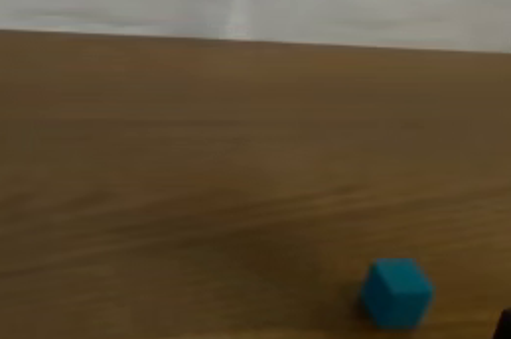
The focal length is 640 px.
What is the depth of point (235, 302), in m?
0.355
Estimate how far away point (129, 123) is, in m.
0.507
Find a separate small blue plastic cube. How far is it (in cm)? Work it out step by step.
Location: (395, 286)
Edge pixels: (362, 293), (431, 293)
Size in pixels = 431 - 362 = 69 px
True size ≈ 3.7 cm
Distance = focal length × true size / size in pixels = 640 × 3.7 / 69 = 34.3 cm
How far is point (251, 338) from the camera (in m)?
0.335
